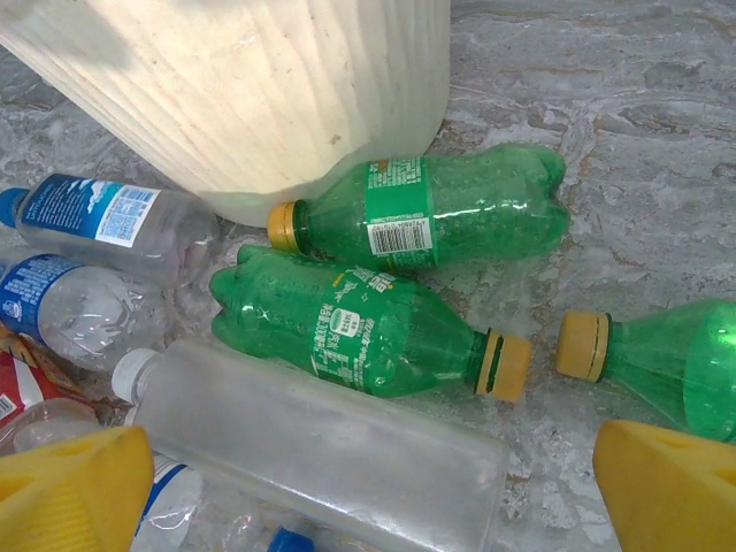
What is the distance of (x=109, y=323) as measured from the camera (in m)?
0.249

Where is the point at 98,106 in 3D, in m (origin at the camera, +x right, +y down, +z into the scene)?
(-0.118, -0.074, 0.194)

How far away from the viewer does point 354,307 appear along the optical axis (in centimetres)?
20.3

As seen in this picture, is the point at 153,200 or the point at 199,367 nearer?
the point at 199,367

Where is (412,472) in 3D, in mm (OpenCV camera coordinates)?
(17, 78, 179)

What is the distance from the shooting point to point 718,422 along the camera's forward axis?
6.64 inches

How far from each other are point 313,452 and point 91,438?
0.118m

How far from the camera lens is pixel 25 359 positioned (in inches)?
9.78

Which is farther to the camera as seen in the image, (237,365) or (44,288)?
(44,288)

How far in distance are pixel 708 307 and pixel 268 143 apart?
0.666 ft

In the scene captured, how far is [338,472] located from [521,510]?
0.308 ft

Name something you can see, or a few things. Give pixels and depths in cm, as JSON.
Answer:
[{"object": "green bottle", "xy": [357, 328], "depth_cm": 19.9}]

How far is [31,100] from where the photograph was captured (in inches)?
16.72

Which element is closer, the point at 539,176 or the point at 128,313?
the point at 539,176

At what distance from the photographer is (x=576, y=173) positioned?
0.896ft

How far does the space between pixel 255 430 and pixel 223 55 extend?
0.153m

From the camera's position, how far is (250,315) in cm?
22.1

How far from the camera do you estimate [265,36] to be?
16.4 cm
